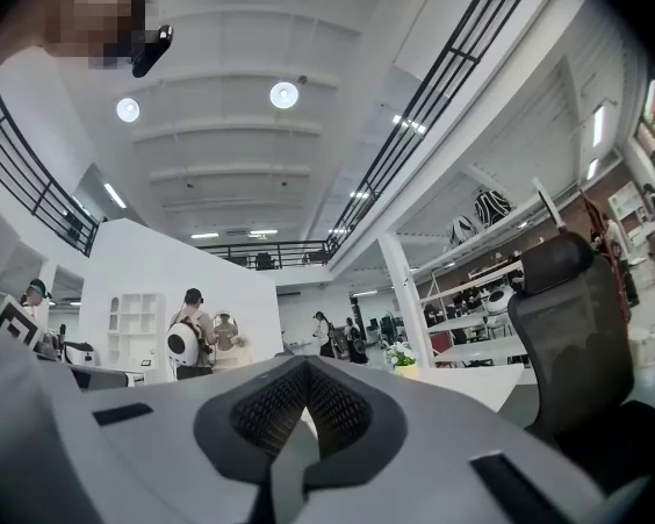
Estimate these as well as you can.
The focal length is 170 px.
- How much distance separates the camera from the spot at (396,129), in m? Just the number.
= 2.404
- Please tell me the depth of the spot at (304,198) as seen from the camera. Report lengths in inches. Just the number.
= 278.1
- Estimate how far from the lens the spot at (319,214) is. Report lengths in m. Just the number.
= 6.473
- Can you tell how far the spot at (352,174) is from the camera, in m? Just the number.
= 6.397
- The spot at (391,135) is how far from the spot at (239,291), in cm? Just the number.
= 363.3
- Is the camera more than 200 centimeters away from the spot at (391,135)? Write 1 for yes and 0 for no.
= 1
